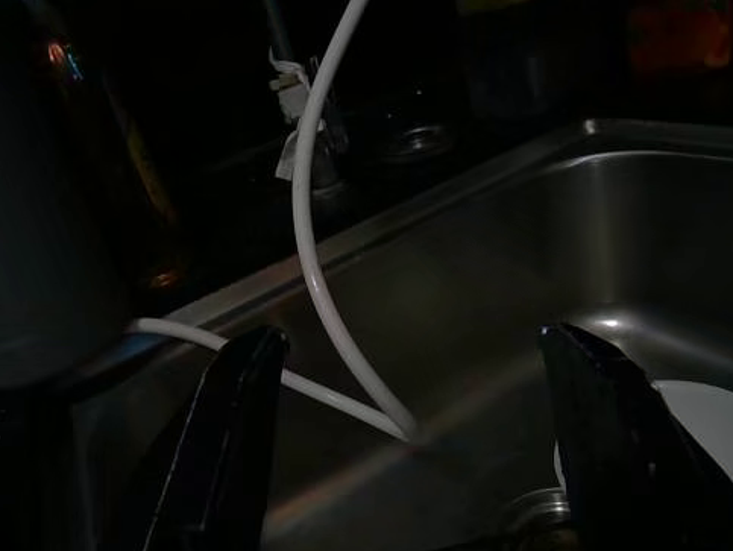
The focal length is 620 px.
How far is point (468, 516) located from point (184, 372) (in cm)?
23.4

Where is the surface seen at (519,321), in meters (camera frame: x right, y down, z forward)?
(0.136, 0.041, 0.547)

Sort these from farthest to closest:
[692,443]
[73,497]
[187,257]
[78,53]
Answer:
1. [187,257]
2. [78,53]
3. [73,497]
4. [692,443]

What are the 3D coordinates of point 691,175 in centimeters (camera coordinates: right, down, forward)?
(25.7, -7.9, 48.5)

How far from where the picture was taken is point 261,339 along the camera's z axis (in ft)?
0.32

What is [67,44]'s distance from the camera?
0.37 metres

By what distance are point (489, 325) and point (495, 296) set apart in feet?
0.09

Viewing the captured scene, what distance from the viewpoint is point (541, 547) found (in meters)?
0.43

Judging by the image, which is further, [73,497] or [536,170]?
[536,170]

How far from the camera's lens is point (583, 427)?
0.286ft

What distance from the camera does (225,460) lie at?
0.07 m

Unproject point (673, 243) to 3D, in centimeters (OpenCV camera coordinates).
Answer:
(25.8, -2.7, 51.8)

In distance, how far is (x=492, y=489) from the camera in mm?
476

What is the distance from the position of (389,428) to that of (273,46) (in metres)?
0.29

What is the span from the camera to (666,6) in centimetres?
52.3

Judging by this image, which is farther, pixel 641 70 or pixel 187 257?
pixel 641 70

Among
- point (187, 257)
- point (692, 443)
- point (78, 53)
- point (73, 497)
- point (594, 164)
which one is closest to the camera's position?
point (692, 443)

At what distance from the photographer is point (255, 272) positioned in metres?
0.44

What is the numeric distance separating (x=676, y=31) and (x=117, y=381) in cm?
52.6

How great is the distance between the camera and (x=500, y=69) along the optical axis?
0.56 m

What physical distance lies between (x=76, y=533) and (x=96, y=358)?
13.3 cm

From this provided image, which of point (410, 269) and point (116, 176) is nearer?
point (116, 176)

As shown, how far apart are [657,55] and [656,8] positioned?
0.04 meters
